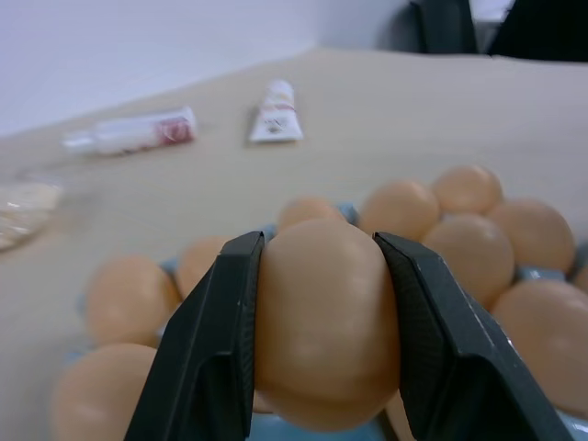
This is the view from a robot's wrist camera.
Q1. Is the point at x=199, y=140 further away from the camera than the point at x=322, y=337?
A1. yes

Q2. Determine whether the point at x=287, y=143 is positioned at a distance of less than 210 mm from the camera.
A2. no

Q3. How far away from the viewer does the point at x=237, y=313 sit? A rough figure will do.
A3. 65 mm

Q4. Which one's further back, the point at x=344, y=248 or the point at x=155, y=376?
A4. the point at x=344, y=248

